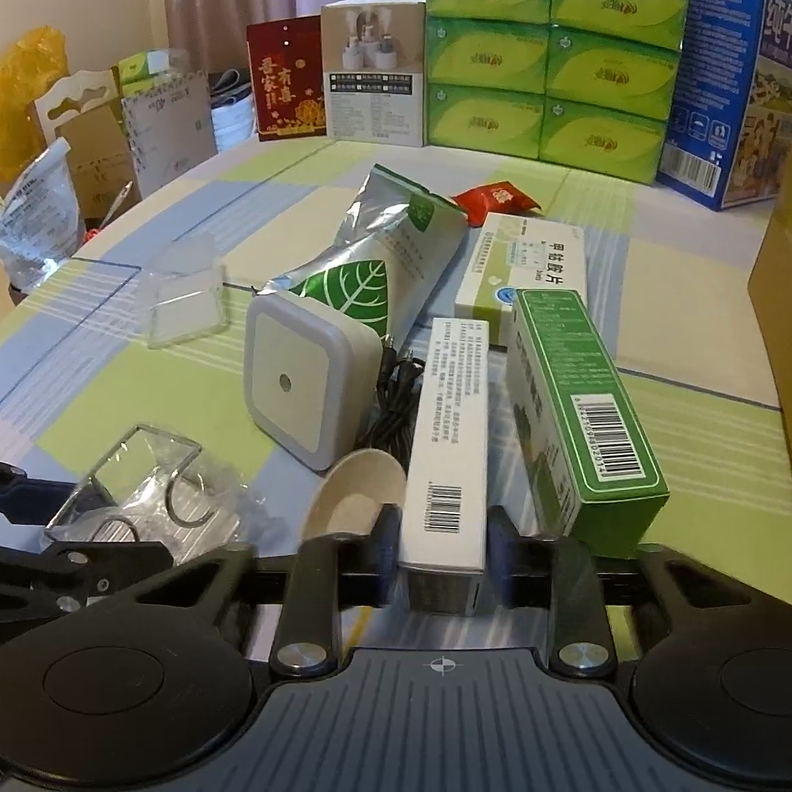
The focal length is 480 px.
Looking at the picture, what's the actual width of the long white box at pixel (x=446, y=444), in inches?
0.9
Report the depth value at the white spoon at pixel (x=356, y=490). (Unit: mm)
170
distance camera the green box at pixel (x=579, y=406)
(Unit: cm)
16.0
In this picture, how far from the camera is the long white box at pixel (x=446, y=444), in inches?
6.1
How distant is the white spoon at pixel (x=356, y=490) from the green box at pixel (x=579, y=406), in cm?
8.4
